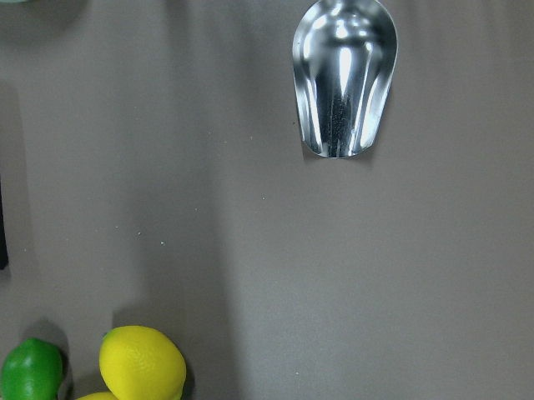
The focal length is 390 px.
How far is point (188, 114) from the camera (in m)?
0.399
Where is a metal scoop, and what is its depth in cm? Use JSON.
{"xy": [345, 37], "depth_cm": 36.4}
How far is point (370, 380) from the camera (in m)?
0.391
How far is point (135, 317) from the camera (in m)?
0.404
